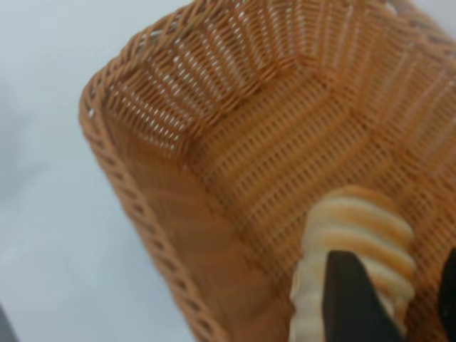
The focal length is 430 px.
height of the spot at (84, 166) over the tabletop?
0.0 inches
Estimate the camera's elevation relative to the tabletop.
12.6 inches
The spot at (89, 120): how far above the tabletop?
3.9 inches
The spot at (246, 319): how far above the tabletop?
2.2 inches
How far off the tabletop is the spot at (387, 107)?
1.4 inches
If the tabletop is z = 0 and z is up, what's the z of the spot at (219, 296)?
2.6 inches
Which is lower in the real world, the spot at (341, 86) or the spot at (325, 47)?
the spot at (341, 86)
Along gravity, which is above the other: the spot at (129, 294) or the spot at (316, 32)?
the spot at (316, 32)
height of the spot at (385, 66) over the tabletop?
2.4 inches
